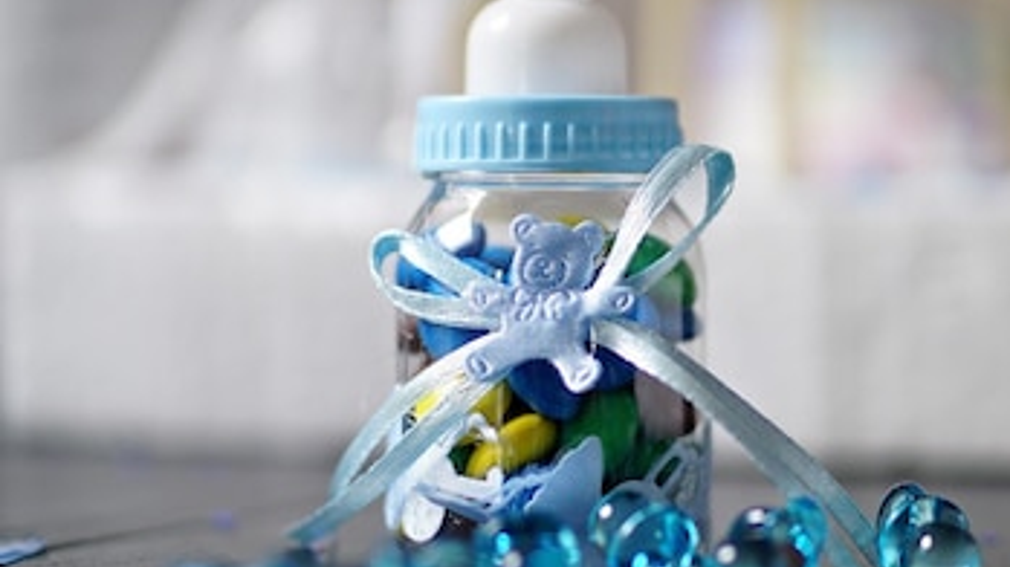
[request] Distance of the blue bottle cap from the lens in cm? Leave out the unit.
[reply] 45.0
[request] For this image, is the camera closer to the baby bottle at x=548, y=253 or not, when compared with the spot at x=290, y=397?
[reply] Yes.
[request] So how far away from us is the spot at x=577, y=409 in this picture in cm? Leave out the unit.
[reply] 45.2
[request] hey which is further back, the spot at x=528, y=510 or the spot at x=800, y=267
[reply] spot at x=800, y=267
